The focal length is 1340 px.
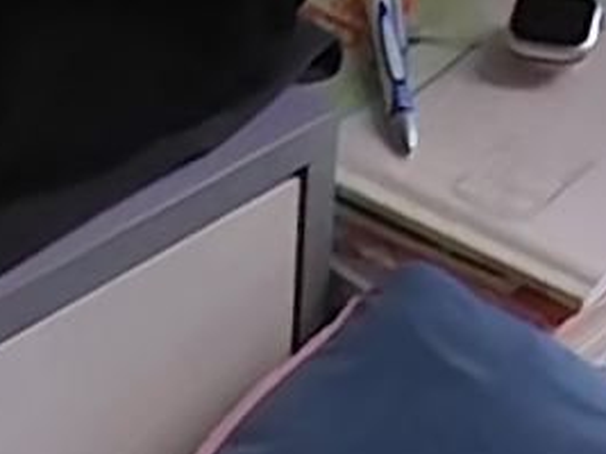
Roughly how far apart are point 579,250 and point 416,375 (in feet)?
0.315

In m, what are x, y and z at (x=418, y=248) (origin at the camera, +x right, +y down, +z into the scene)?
(0.047, 0.009, 0.543)

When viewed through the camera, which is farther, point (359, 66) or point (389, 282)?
point (359, 66)

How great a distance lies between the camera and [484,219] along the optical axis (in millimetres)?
534

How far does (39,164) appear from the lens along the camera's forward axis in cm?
44.1

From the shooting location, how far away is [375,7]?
0.650m

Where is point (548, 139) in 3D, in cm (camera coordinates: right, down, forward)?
(11.1, -3.9, 60.1)

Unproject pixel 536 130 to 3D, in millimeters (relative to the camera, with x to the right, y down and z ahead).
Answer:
(106, -44, 605)

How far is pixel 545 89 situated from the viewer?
2.035ft

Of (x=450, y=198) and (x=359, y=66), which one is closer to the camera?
(x=450, y=198)

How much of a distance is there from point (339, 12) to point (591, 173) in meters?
0.167

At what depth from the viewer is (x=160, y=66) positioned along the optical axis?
464 millimetres

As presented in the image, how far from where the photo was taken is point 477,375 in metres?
0.465

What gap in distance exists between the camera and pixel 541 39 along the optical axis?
0.616 m

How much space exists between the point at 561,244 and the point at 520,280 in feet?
0.073

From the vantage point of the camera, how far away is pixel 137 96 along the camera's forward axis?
460 mm

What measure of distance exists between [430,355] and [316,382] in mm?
43

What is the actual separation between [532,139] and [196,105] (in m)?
0.193

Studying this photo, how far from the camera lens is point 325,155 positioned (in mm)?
510

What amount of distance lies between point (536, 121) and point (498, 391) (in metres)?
0.186
